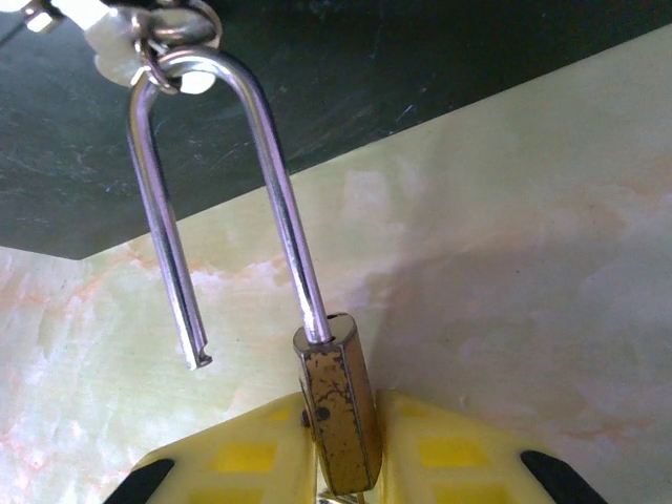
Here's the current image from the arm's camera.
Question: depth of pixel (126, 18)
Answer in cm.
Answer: 6.0 cm

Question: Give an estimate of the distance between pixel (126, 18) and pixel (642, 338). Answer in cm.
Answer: 10.3 cm

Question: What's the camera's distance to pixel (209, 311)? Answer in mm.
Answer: 126 mm

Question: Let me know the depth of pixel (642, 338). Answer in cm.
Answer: 7.6 cm

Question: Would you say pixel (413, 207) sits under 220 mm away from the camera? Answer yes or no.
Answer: yes

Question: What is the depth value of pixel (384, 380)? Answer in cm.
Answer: 9.7 cm

